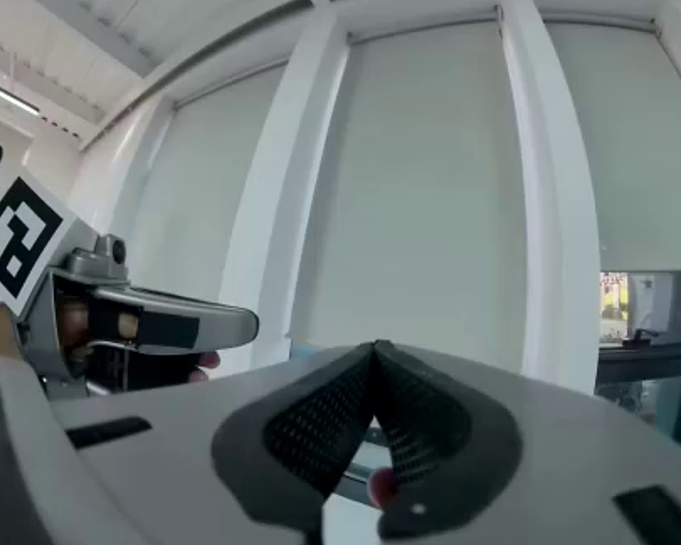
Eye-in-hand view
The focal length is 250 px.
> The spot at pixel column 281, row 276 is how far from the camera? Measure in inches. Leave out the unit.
36.4
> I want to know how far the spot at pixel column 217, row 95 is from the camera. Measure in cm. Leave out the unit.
153.6
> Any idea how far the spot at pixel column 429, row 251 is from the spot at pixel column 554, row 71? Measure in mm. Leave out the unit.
675
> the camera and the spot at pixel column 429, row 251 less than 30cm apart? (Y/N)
N
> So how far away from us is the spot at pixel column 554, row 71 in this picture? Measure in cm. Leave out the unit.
41.6
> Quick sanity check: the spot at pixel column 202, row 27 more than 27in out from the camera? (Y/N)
Y
